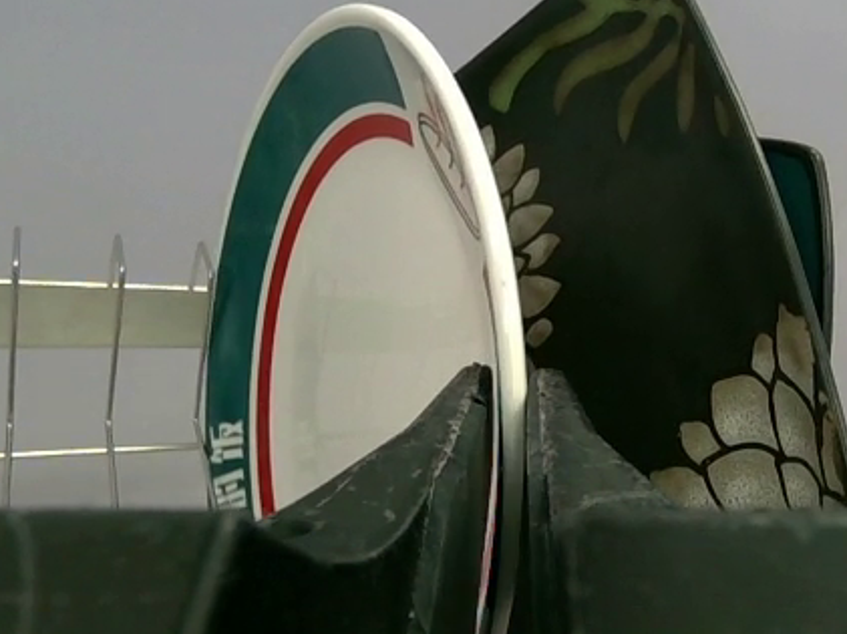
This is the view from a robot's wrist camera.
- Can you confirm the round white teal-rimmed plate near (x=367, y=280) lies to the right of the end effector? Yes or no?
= No
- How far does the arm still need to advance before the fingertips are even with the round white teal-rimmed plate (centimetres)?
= 5
